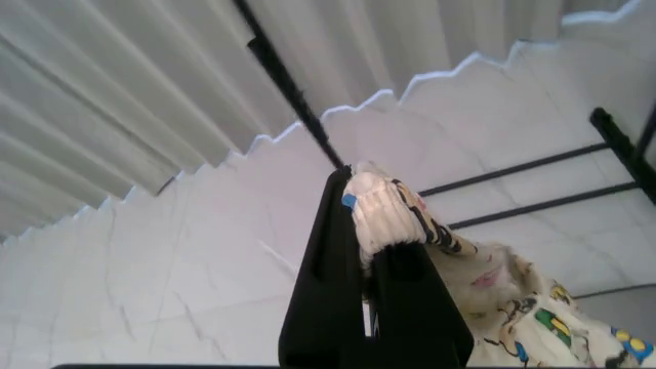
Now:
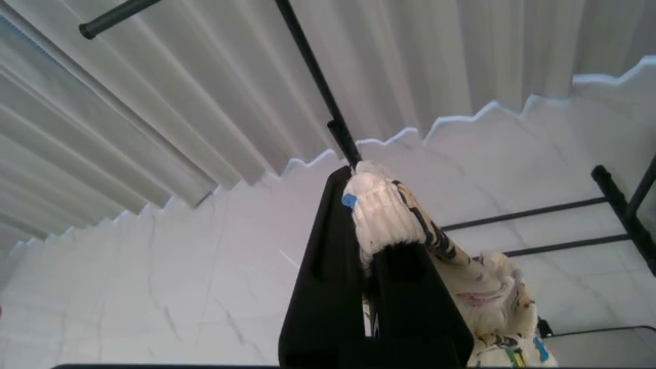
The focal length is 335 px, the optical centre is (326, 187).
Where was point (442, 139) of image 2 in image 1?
[419, 100]
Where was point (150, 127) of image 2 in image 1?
[93, 105]
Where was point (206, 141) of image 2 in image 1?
[158, 118]
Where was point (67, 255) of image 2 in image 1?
[24, 258]
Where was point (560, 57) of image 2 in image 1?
out of view
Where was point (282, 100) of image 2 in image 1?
[236, 64]
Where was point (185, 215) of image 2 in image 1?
[146, 205]
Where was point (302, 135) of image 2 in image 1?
[266, 106]
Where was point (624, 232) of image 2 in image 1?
[631, 179]
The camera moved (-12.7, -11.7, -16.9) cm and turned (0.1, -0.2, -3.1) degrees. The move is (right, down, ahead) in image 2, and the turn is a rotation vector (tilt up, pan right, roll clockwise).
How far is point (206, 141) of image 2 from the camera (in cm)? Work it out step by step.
Same point in image 1: (158, 118)
Lens distortion: small
With the camera's turn undone = (158, 118) rotated by (-0.1, 0.2, 3.1) degrees = (163, 110)
Shift in x = 163 - 206 = -43 px
Pixels from centre = 163 - 326 = -163 px
Depth = (focal length * move right - pixels from centre * move ahead) / shift = (335 * (-12.7) - (-163) * (-16.9)) / (-43) = (-4254.5 - 2754.7) / (-43) = -7009.2 / (-43) = 163.0 cm
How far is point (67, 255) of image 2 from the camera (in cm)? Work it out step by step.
Same point in image 1: (24, 258)
Lens distortion: small
With the camera's turn undone = (24, 258) rotated by (-0.1, 0.2, 3.1) degrees = (23, 242)
Shift in x = 23 - 67 = -44 px
Pixels from centre = 23 - 326 = -303 px
Depth = (focal length * move right - pixels from centre * move ahead) / shift = (335 * (-12.7) - (-303) * (-16.9)) / (-44) = (-4254.5 - 5120.7) / (-44) = -9375.2 / (-44) = 213.1 cm
